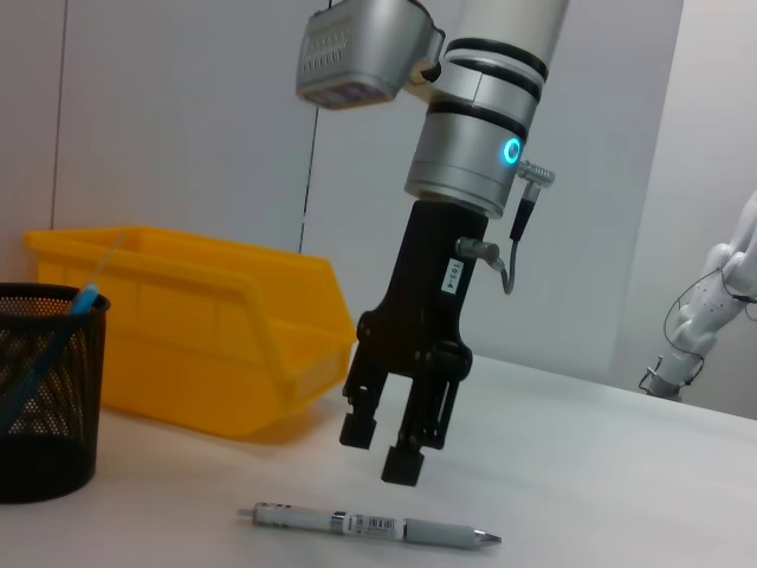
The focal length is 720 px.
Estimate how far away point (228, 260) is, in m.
0.621
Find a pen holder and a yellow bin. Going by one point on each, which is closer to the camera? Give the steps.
Pen holder: at (41, 392), depth ≈ 38.5 cm
Yellow bin: at (202, 321), depth ≈ 49.4 cm
Comparison: 38.5 < 49.4
Closer to the camera: pen holder
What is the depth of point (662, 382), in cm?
202.3
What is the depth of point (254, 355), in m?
0.486
